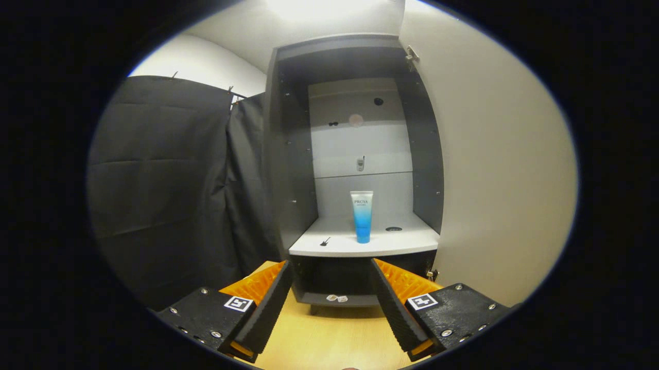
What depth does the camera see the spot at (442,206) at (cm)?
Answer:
31.0 cm
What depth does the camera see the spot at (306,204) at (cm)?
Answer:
47.7 cm
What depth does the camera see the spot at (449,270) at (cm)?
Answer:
22.7 cm
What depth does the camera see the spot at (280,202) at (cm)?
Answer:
33.6 cm
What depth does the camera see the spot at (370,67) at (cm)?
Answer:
40.1 cm
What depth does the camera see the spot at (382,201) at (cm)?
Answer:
55.4 cm
